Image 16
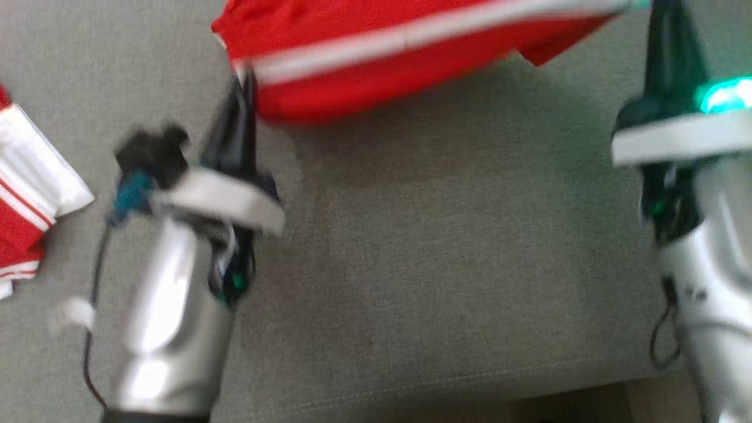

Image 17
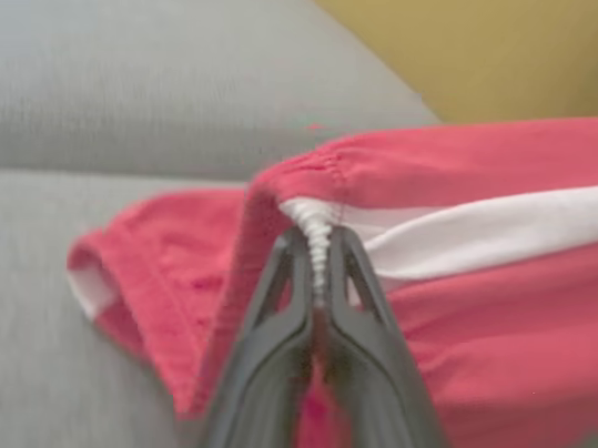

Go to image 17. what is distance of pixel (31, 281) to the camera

The z-distance from the camera to pixel (31, 281) is 22.0 cm.

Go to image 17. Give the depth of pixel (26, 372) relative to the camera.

From the lens, pixel (26, 372) is about 18.4 cm away.

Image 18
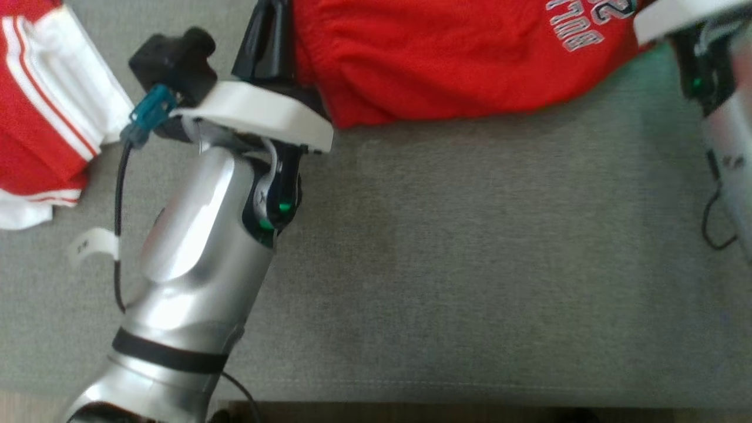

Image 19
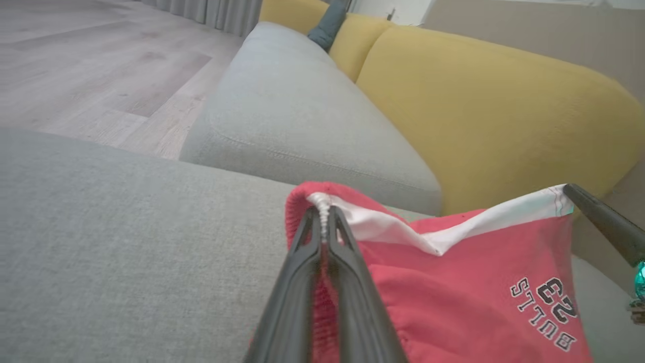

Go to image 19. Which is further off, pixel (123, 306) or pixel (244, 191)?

Of pixel (123, 306) and pixel (244, 191), the one sitting further away is pixel (244, 191).

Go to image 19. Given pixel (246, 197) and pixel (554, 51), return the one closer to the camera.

In the depth comparison of pixel (246, 197) and pixel (554, 51), the closer one is pixel (246, 197).

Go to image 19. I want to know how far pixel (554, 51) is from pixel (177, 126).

The Euclidean distance from pixel (554, 51) to pixel (177, 126) measures 134.5 cm.

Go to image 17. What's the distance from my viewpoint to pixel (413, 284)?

From the lens, pixel (413, 284) is about 12.5 cm away.

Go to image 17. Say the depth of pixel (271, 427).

The distance from the camera to pixel (271, 427) is 6.6 cm.

